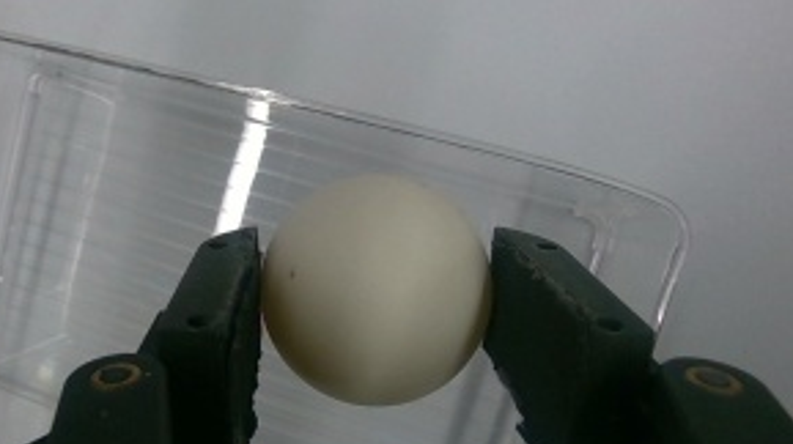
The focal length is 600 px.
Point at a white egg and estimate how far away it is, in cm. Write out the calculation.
Pixel: (377, 264)
Edge pixels: (375, 176), (375, 404)
Span in the image = 404 - 176 = 228 px
True span: about 3.8 cm
Depth = focal length * true span / span in the image = 600 * 3.8 / 228 = 10.0 cm
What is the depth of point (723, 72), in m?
0.21
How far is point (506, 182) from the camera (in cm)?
22.4
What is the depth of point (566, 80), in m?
0.22
